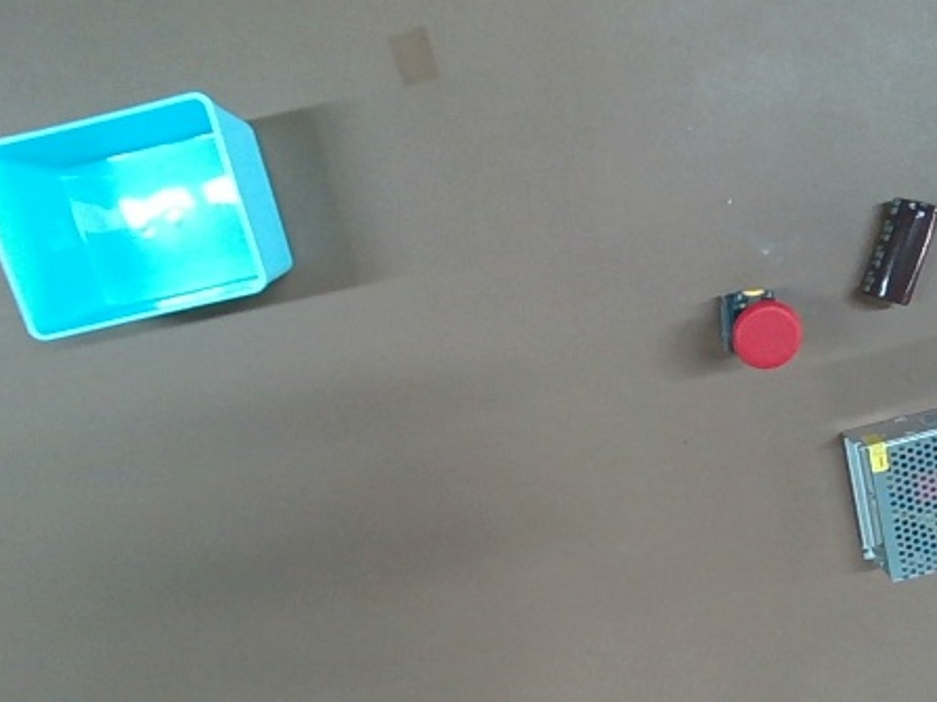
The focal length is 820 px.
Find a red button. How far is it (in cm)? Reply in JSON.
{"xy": [766, 330], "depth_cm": 45.6}
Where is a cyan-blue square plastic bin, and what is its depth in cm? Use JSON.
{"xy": [133, 214], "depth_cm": 51.1}
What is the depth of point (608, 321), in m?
0.530
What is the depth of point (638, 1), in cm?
47.7
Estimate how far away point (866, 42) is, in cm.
48.3
